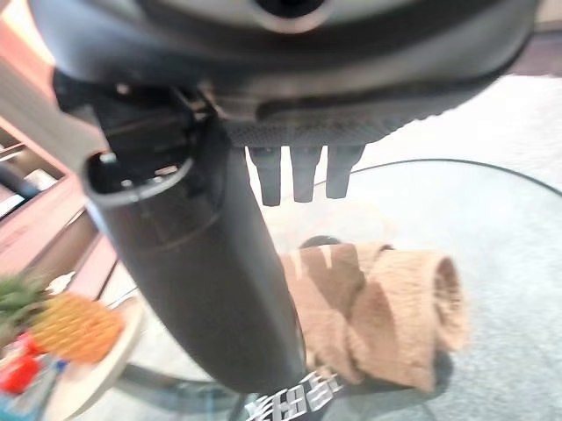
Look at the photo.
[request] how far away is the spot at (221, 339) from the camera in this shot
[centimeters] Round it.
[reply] 8 centimeters
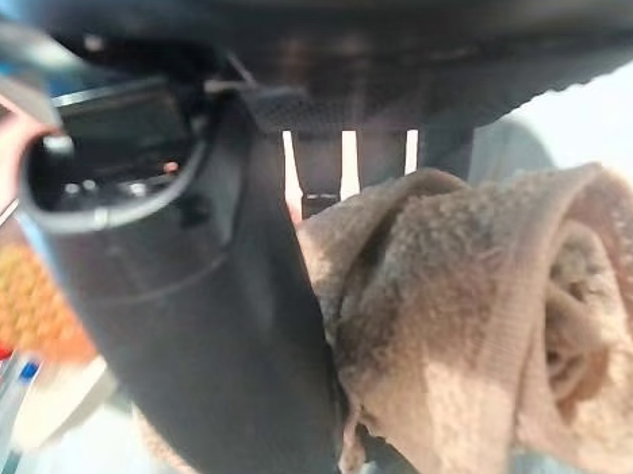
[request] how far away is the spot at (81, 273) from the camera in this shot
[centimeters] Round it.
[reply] 5 centimeters
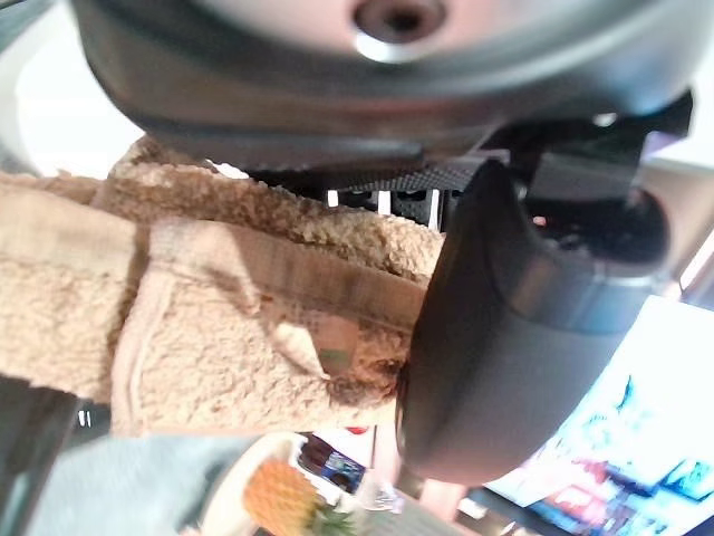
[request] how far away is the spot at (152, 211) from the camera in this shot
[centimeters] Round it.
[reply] 8 centimeters
